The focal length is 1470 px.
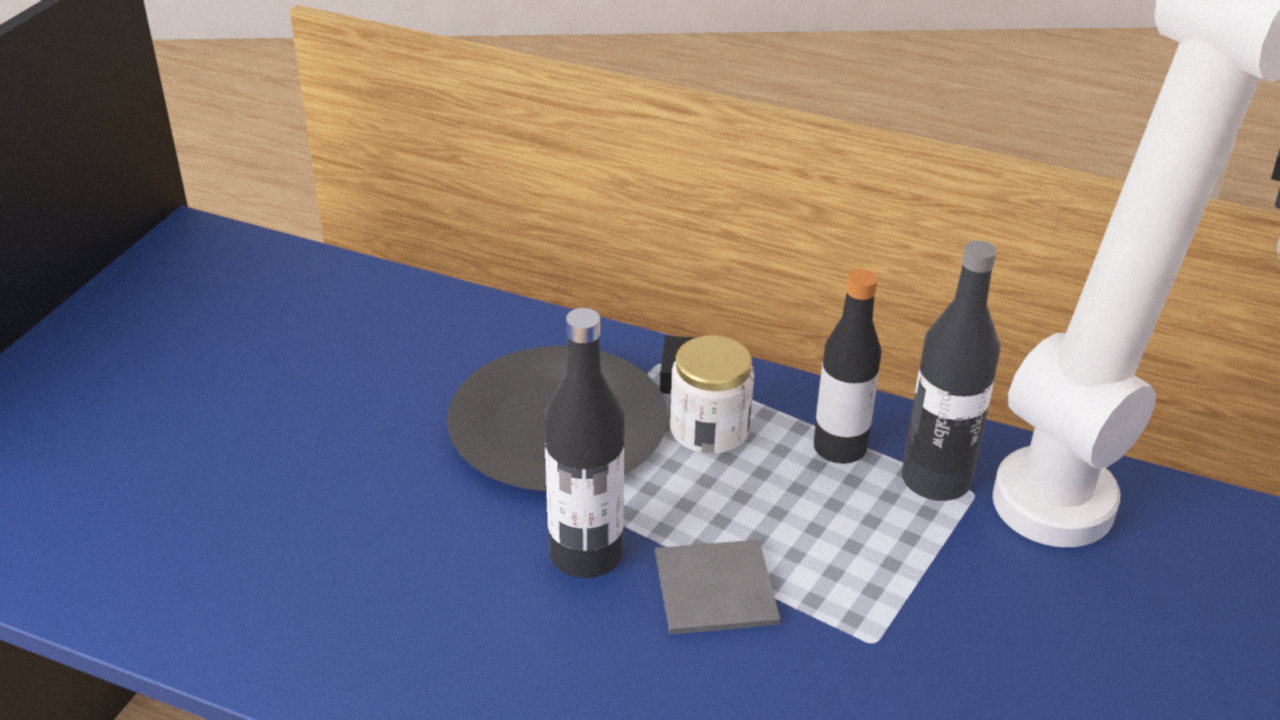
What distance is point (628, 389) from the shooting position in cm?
169.0

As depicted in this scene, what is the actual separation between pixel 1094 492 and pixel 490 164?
3.413 feet

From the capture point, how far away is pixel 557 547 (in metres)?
1.467

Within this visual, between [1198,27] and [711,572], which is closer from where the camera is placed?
[1198,27]

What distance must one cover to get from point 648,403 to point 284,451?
16.08 inches

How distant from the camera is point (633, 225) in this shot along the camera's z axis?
213.7cm

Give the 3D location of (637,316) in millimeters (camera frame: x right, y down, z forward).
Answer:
(-4, -66, 2238)

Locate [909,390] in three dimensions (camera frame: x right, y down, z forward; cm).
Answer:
(38.9, 4.4, 211.7)

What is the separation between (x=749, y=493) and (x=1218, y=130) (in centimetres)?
59.6

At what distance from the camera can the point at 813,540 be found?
152.2cm

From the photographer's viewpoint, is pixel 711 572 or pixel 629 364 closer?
pixel 711 572

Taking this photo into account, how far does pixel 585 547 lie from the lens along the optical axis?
4.756 ft

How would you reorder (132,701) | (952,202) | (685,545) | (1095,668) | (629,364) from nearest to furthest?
(1095,668) < (685,545) < (629,364) < (952,202) < (132,701)

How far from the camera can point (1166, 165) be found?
1.309 meters

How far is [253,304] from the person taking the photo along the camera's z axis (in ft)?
5.988

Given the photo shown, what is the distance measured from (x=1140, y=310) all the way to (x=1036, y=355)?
121mm

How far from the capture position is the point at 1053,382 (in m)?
1.443

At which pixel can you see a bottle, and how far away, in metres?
[584, 459], 1.375 metres
